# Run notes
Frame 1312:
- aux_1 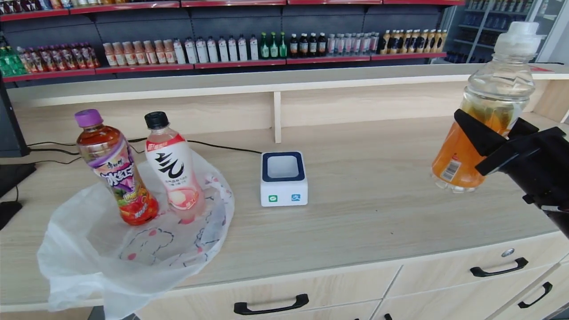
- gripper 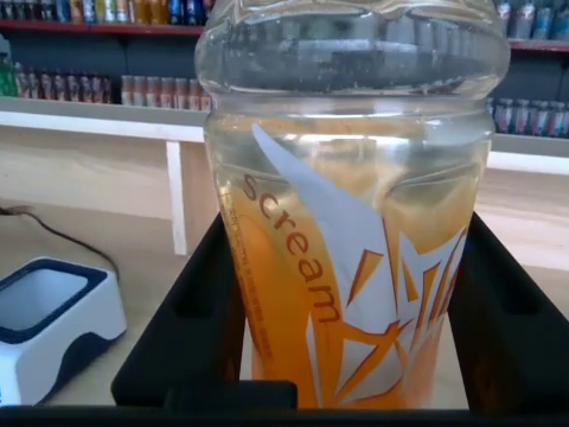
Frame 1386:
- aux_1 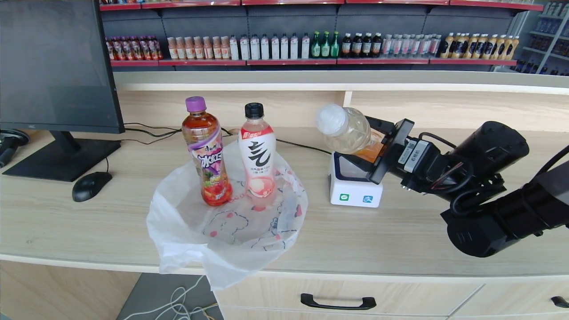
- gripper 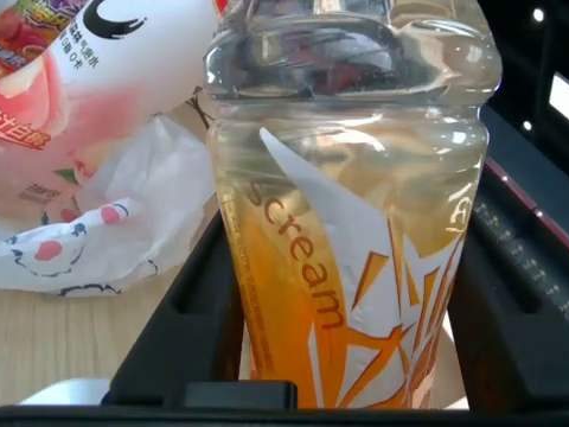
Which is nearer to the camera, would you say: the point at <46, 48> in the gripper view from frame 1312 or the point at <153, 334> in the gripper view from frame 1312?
the point at <153, 334> in the gripper view from frame 1312
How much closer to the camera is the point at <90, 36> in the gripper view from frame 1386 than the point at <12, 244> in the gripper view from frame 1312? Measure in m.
0.377 m
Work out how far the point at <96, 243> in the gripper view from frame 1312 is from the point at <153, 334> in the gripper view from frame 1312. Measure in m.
about 0.552 m
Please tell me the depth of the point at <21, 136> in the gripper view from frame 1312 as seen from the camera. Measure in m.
about 0.665 m
